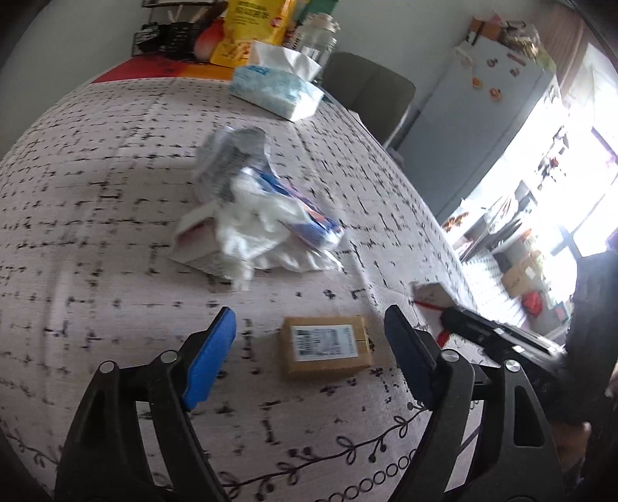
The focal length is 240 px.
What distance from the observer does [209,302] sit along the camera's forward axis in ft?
0.435

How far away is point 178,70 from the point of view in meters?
0.373

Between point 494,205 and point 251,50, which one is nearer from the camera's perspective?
point 251,50

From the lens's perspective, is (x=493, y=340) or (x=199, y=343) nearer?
(x=199, y=343)

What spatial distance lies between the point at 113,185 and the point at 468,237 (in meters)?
1.934

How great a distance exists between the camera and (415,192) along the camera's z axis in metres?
0.346

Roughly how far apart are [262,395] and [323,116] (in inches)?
17.86

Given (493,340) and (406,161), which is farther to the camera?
(406,161)

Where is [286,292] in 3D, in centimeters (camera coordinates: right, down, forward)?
(-1.5, 3.0, 15.8)

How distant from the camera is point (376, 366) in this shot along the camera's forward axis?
145 mm

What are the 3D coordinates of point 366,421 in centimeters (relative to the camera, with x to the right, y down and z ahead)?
(3.7, 11.0, 11.8)

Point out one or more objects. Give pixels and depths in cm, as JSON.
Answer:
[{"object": "small brown cardboard box", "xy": [326, 346], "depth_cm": 11.3}, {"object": "tissue pack", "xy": [276, 87], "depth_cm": 30.8}]

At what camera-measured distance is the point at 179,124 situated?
0.234 metres

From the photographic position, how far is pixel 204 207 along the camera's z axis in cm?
13.0

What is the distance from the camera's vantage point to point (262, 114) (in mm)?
319

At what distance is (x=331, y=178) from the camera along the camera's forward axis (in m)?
0.269

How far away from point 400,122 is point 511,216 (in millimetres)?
1338

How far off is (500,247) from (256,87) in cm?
285.3
